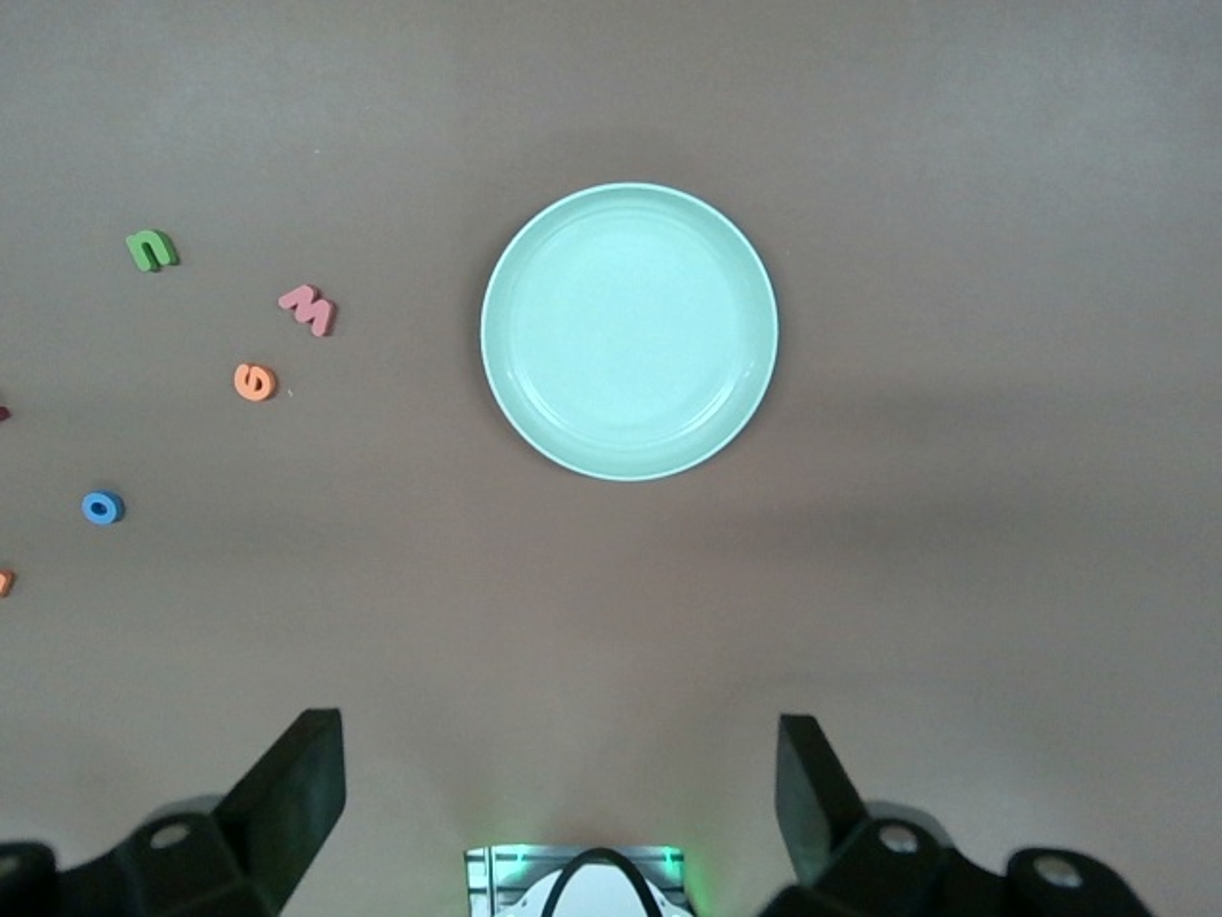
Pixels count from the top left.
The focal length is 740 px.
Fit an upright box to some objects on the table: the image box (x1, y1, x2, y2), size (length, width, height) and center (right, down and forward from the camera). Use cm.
light turquoise plate: [481, 183, 777, 481]; [19.3, 19.2, 2.0]; [1.4, -8.3, 50.8] cm

